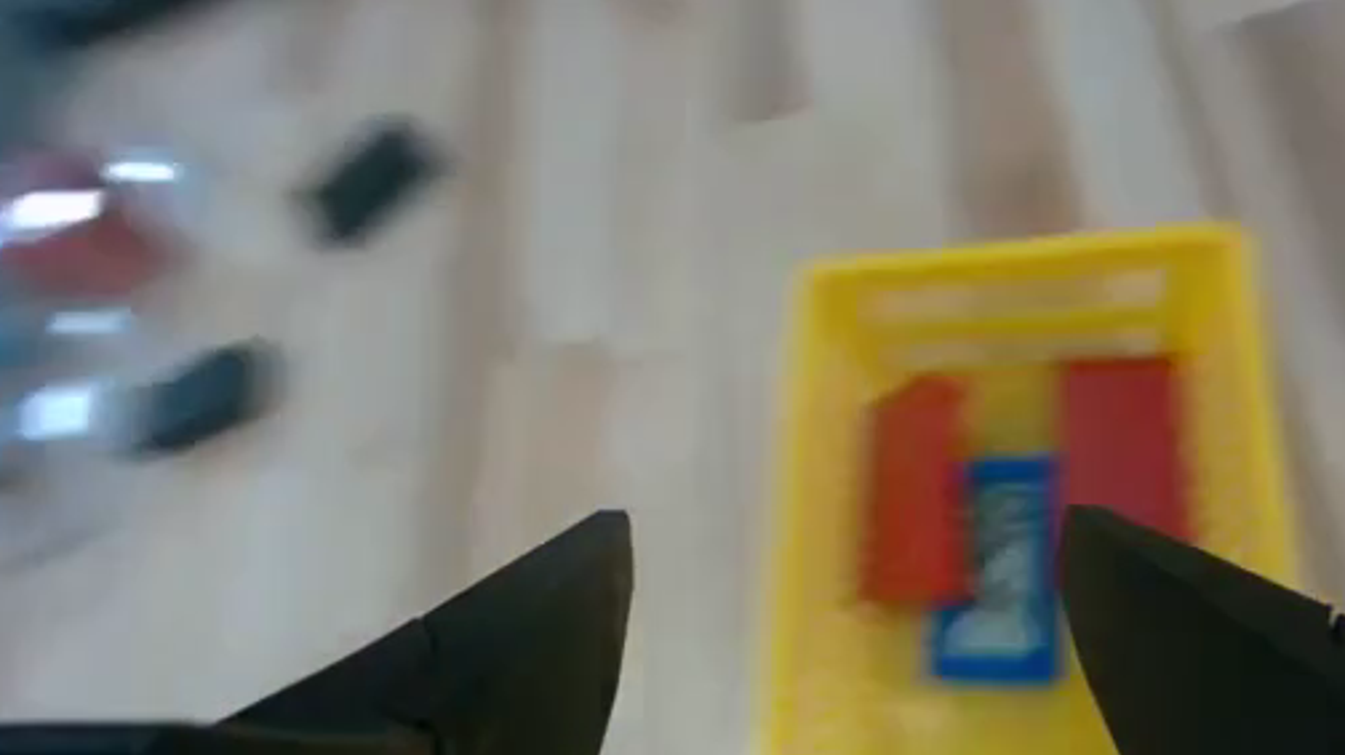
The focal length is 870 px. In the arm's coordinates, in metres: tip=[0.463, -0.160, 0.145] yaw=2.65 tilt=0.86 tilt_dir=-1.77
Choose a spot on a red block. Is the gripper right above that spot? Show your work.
Red block: pixel (916, 572)
Spot straight below the gripper: (983, 687)
Gap right in the picture ≈ -0.012 m
Gap up in the picture ≈ 0.027 m
Picture right, in the arm's axes = (cos(yaw), sin(yaw)) = (cos(2.65), sin(2.65)) = (-0.882, 0.472)
Picture up, in the arm's axes = (-sin(yaw), cos(yaw)) = (-0.472, -0.882)
Move = gap right × picture right + gap up × picture up = -0.012 × (-0.882, 0.472) + 0.027 × (-0.472, -0.882) = (-0.002, -0.029) m
New position = tip + move = (0.463, -0.160) + (-0.002, -0.029) = (0.461, -0.189) m
Length of the move = √((-0.002)² + (-0.029)²) = 0.029 m
Lined up (within 0.02 m)? 0.029 ≥ 0.02, so no
